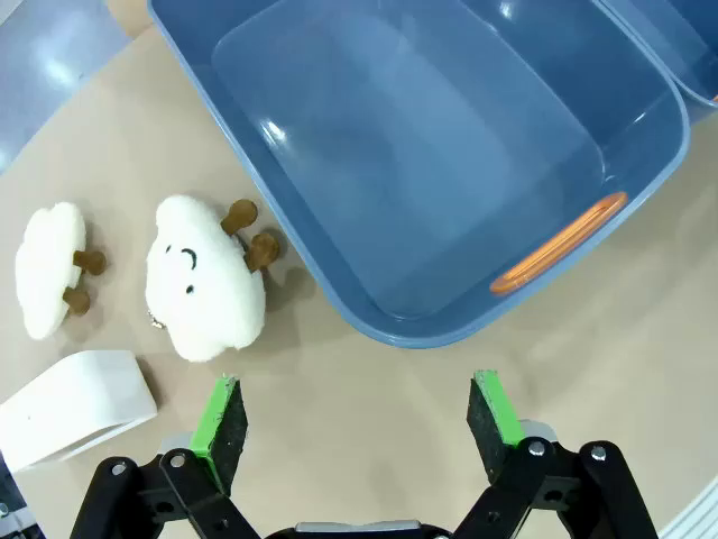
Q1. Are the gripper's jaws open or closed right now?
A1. Wide open.

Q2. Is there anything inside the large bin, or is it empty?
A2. It looks empty.

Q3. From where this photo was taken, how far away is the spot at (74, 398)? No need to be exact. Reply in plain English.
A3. Roughly 184 millimeters.

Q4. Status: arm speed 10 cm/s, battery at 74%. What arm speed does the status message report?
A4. The reported arm speed is 10 cm/s.

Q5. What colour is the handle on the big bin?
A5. The handle is orange.

